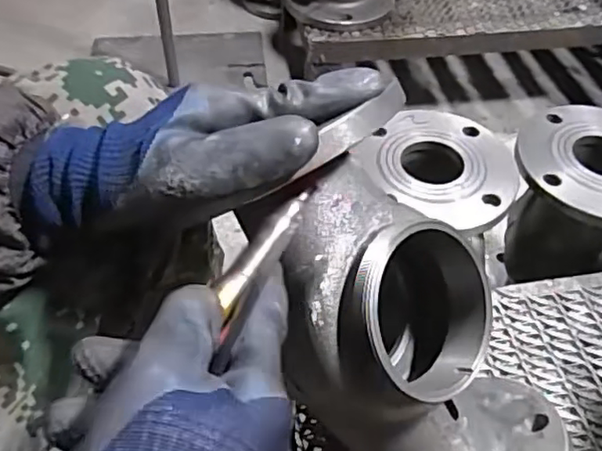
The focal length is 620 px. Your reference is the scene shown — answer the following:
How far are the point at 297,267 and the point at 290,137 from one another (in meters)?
0.09

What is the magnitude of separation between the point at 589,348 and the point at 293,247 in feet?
1.24

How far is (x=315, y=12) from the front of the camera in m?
0.95

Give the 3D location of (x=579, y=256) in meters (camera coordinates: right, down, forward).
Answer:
(0.296, 0.029, 0.662)

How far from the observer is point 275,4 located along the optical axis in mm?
1343

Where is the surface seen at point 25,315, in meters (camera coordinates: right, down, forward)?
(-0.150, 0.046, 0.353)

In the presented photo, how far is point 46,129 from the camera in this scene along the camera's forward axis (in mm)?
323

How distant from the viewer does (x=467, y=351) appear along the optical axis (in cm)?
38.4

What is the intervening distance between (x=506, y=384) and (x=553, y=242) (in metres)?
0.24

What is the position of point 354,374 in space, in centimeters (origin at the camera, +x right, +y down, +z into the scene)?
(3.2, 8.4, 37.5)

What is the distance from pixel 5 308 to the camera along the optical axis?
13.56 inches

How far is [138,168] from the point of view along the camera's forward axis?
295mm

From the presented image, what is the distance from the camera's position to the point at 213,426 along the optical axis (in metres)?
0.23

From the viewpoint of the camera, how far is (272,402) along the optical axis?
0.25 meters

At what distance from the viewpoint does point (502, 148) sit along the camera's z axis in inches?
25.79
